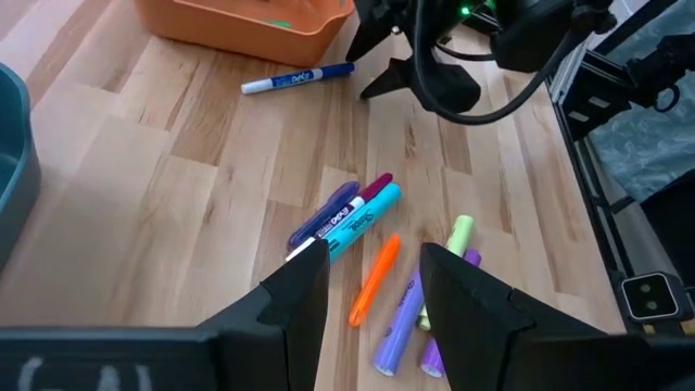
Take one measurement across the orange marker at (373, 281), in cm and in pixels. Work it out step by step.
Physical size ≈ 8.8 cm
Edges: (350, 325), (398, 235)
Size in the image = √((398 - 350)² + (325 - 235)²) = 102 px
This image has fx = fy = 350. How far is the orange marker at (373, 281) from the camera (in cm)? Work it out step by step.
Depth = focal length × physical size / size in the image = 350 × 8.8 / 102 = 30.2 cm
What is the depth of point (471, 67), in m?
0.517
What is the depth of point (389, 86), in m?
0.359
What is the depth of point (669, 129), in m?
1.956
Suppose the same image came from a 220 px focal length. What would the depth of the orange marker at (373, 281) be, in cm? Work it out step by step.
Depth = focal length × physical size / size in the image = 220 × 8.8 / 102 = 19.0 cm
